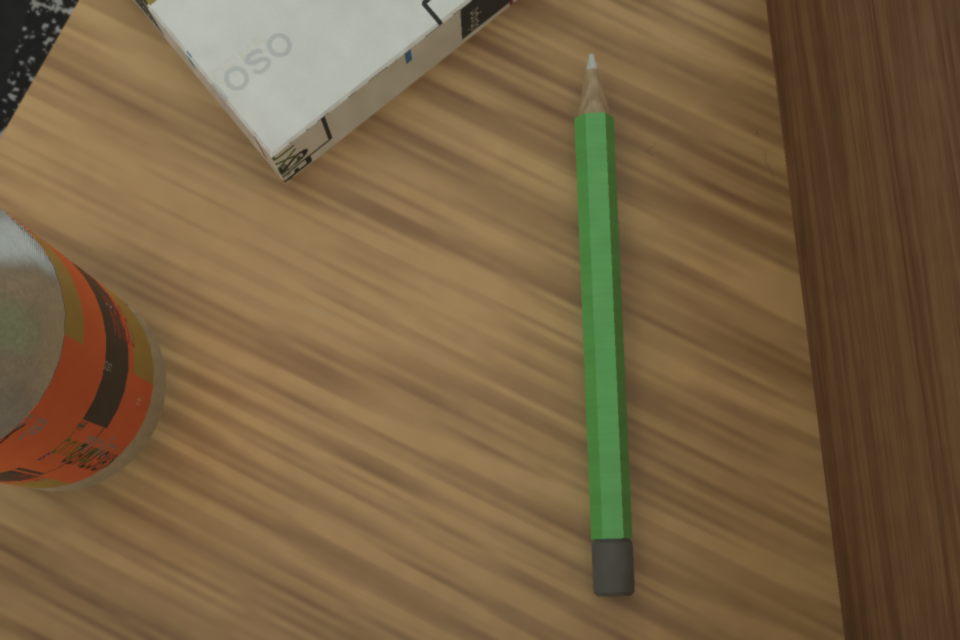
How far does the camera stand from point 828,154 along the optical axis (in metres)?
0.360

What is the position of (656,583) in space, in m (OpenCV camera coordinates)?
(0.045, 0.068, 0.390)

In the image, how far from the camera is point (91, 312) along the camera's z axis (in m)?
0.328

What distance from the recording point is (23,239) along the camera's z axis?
292mm

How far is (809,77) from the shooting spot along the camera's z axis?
14.68 inches

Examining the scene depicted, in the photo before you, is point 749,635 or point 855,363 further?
point 749,635

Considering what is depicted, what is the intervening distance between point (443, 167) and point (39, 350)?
0.147 meters

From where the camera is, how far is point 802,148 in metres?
0.387

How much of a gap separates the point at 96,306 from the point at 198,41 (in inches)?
3.39

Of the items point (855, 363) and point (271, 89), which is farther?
point (271, 89)

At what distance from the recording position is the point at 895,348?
0.317m

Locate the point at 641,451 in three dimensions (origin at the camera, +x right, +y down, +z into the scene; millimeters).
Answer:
(42, 34, 395)

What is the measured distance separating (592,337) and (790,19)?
96 mm

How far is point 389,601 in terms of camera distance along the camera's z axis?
1.278ft

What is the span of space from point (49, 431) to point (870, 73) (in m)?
0.188

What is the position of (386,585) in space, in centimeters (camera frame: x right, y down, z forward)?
(-2.4, 6.8, 39.0)

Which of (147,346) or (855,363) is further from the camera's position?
(147,346)

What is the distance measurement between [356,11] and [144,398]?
4.39 inches

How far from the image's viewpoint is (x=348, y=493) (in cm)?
39.4

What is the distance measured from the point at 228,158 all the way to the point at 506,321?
8.7 centimetres

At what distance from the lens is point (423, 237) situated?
1.330ft
